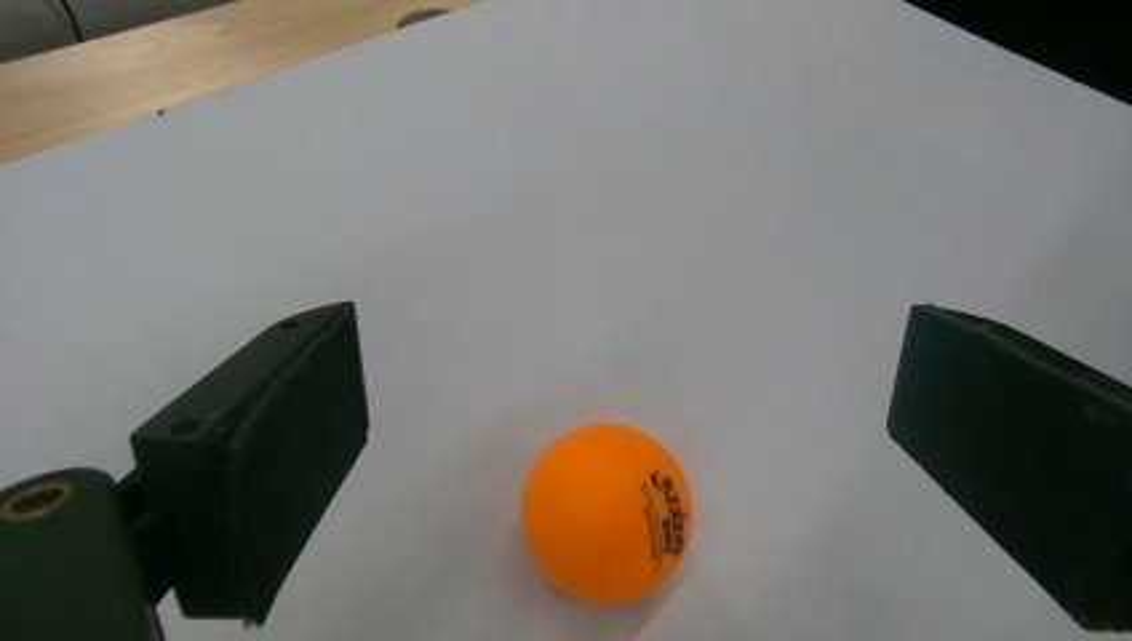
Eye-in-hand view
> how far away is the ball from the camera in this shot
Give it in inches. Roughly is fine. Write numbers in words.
Five inches
